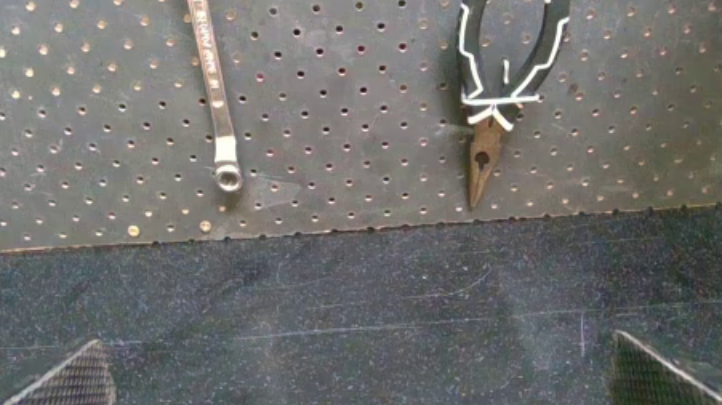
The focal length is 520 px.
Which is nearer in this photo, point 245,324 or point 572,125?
point 245,324

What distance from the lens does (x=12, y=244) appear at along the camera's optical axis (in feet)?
1.214

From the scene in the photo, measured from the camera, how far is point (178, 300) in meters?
0.327

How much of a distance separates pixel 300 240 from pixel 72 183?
6.36 inches

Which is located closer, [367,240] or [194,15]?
[194,15]

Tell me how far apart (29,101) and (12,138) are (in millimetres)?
31

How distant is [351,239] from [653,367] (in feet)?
0.962

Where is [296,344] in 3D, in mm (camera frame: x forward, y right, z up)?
(295, -36, -80)

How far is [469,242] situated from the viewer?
0.363m

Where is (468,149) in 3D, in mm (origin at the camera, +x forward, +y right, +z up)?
(356, 73, 36)

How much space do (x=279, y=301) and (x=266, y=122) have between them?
0.379 feet

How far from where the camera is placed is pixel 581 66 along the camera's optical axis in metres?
0.334

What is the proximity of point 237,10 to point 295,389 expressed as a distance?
0.713 feet

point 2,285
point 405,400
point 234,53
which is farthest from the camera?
point 2,285

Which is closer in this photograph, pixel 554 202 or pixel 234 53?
pixel 234 53

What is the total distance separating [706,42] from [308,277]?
0.975 feet

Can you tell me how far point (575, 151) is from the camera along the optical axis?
362 millimetres

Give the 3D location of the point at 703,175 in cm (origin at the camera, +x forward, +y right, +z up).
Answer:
(37.7, 24.6, 2.0)

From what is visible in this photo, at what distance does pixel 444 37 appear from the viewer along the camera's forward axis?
31.9 cm

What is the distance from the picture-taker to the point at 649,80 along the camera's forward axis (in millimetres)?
341

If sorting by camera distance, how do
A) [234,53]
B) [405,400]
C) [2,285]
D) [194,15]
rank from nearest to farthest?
1. [405,400]
2. [194,15]
3. [234,53]
4. [2,285]

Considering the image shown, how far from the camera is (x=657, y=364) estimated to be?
3.28 inches

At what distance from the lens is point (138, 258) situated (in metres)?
0.362
